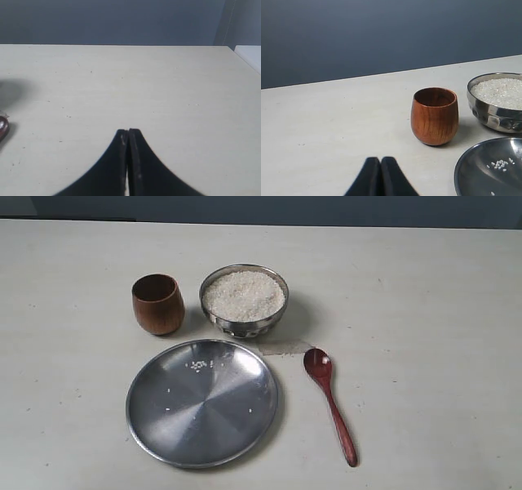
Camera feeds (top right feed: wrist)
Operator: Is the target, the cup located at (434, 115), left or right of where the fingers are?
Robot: From what I can see, right.
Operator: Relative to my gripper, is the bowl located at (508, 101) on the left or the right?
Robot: Confirmed: right.
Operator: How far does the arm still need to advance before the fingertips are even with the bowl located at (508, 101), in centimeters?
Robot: 28.3 cm ahead.
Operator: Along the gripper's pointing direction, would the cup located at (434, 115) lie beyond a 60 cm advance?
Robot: Nope.
